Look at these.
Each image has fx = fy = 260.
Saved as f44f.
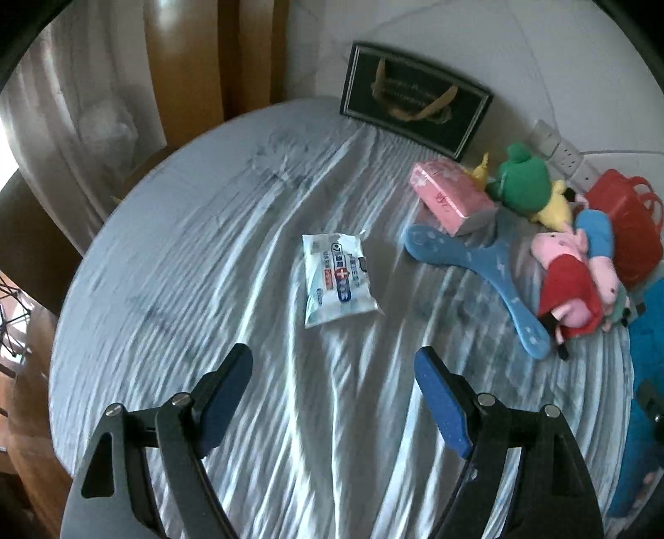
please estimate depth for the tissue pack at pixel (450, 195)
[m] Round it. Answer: 0.30 meters.
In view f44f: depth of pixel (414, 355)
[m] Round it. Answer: 0.23 meters.
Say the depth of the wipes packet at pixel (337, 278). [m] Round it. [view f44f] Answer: 0.24 meters.
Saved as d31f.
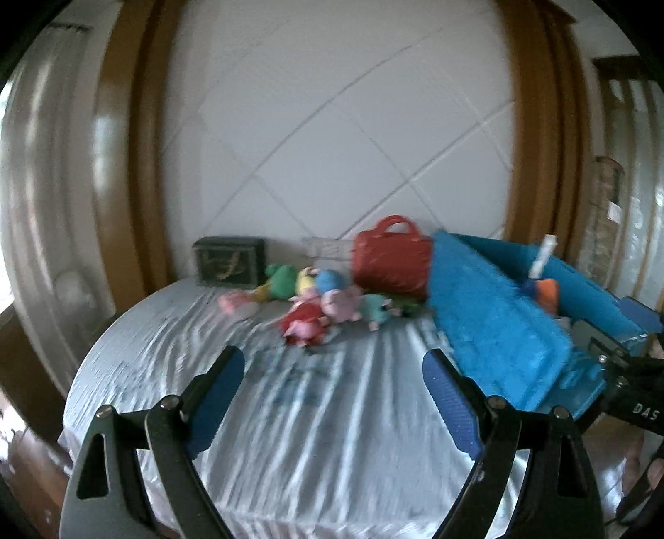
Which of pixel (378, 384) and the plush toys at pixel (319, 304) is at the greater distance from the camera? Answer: The plush toys at pixel (319, 304).
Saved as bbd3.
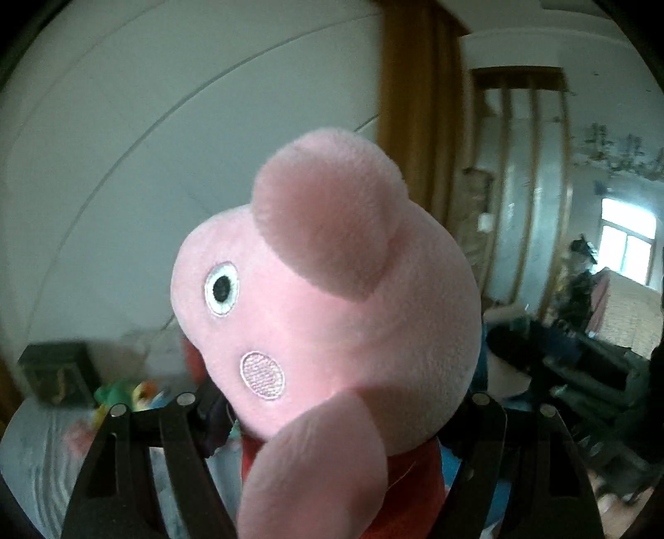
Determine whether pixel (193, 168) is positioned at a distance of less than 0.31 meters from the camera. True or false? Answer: False.
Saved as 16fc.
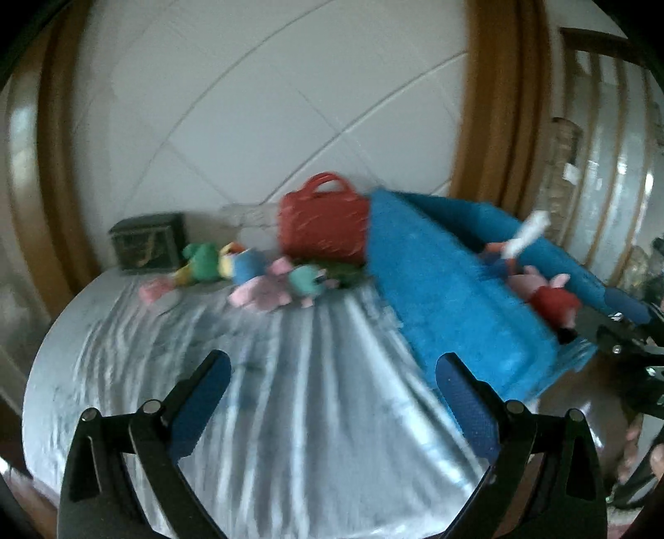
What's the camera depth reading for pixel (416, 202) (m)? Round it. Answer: 0.66 meters.
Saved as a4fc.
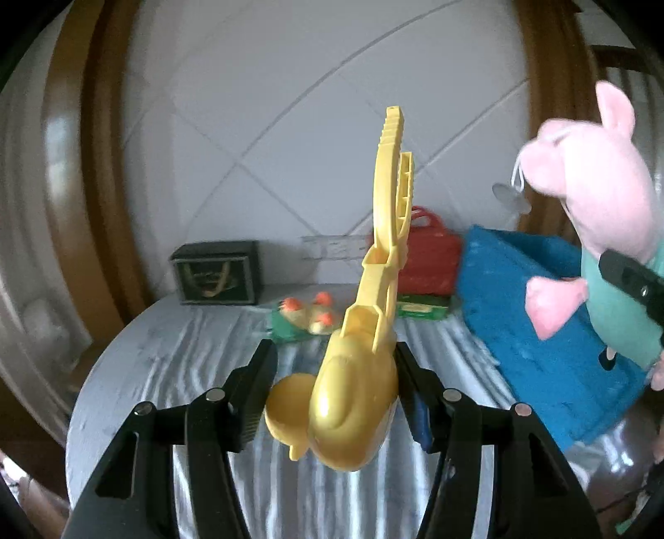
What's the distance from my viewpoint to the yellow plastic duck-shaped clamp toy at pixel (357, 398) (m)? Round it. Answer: 0.08 meters.
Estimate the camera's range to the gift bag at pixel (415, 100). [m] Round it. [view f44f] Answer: 0.36 meters.
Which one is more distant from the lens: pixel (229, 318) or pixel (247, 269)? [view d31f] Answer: Pixel (247, 269).
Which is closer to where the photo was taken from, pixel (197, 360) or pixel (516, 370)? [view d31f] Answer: Pixel (516, 370).
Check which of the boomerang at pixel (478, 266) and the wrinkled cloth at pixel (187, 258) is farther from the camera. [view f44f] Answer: The boomerang.
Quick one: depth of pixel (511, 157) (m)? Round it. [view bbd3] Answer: 1.13 meters.
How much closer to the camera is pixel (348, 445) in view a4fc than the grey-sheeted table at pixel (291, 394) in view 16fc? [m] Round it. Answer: 0.38 meters.
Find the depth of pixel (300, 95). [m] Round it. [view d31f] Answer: 0.75 meters.
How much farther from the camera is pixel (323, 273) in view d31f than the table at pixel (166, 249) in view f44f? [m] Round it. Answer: 0.50 meters.
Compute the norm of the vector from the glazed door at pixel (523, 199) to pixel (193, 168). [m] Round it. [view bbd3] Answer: 1.60 meters.
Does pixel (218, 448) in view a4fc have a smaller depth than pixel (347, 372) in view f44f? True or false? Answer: True.
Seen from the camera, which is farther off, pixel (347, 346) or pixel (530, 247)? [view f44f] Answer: Pixel (530, 247).
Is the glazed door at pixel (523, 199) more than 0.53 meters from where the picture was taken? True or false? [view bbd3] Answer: True.
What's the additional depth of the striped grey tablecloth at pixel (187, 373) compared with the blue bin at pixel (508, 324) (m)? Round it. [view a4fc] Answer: 0.07 meters.
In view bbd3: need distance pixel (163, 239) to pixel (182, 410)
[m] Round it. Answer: 0.65 meters.
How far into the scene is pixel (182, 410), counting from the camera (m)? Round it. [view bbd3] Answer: 0.07 meters.
